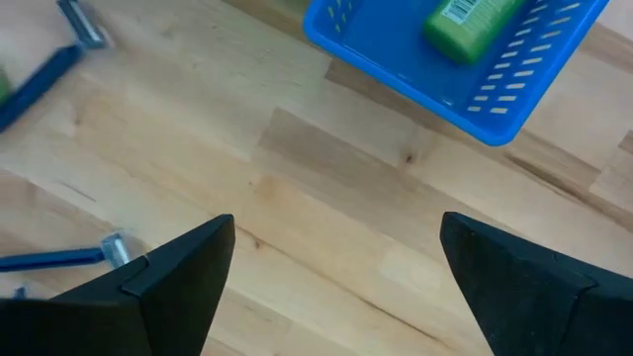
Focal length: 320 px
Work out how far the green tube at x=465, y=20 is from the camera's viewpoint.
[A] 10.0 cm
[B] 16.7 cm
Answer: [B] 16.7 cm
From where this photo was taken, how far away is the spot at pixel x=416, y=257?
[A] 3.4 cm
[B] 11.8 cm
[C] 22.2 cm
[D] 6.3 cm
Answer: [C] 22.2 cm
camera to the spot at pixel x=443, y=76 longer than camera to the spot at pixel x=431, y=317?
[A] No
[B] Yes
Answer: [A] No
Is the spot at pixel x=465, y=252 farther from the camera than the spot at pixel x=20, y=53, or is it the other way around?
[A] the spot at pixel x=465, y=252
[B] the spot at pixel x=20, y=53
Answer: [B] the spot at pixel x=20, y=53
